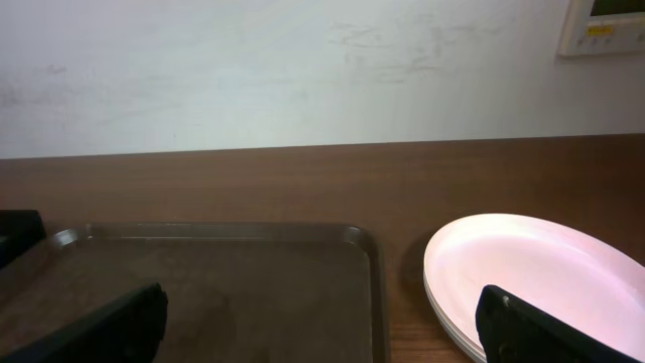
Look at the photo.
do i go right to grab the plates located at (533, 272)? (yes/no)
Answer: yes
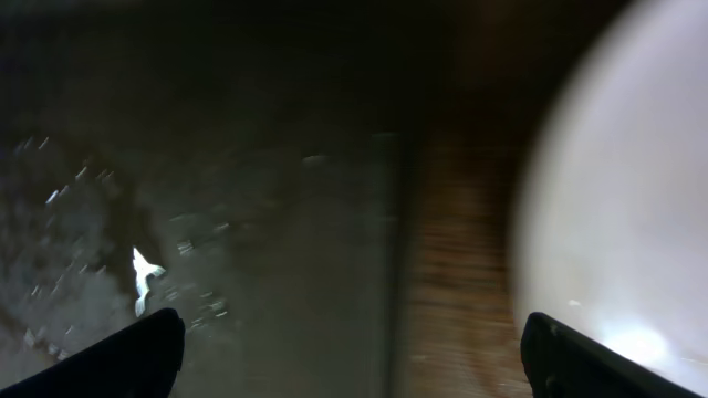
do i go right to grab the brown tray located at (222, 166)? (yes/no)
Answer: no
